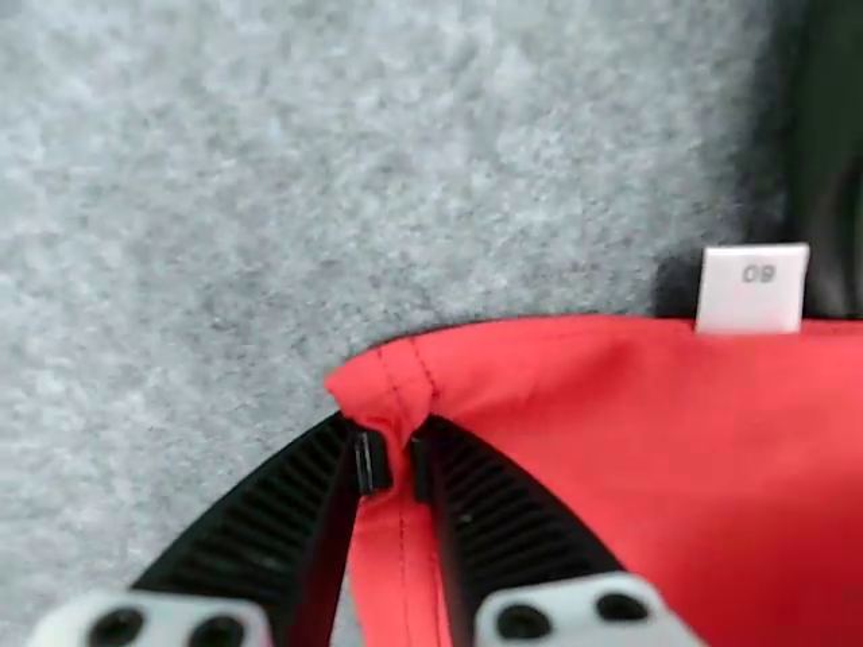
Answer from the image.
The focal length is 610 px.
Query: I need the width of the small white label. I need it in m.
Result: 0.016 m
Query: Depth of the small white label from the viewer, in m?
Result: 0.101 m
